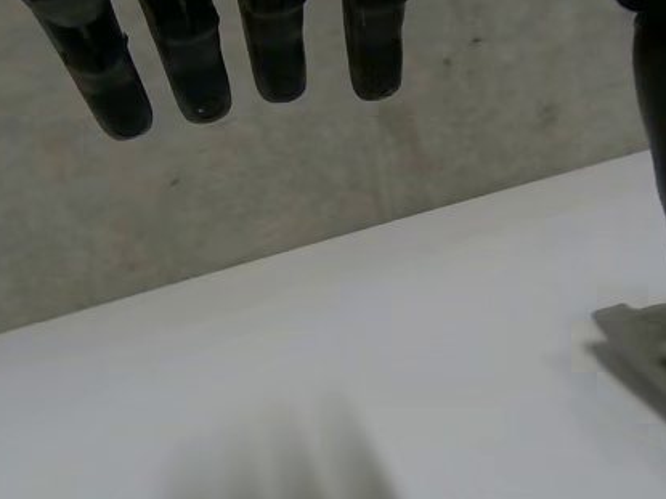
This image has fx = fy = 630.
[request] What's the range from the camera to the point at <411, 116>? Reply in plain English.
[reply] The range from the camera to the point at <411, 116> is 69.0 cm.
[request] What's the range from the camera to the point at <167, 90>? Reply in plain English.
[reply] The range from the camera to the point at <167, 90> is 63.5 cm.
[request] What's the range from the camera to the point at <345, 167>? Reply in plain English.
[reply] The range from the camera to the point at <345, 167> is 68.7 cm.
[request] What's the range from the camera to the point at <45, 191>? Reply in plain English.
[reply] The range from the camera to the point at <45, 191> is 63.5 cm.
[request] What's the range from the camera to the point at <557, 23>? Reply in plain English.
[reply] The range from the camera to the point at <557, 23> is 70.0 cm.
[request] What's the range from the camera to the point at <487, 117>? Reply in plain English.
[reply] The range from the camera to the point at <487, 117> is 70.7 cm.
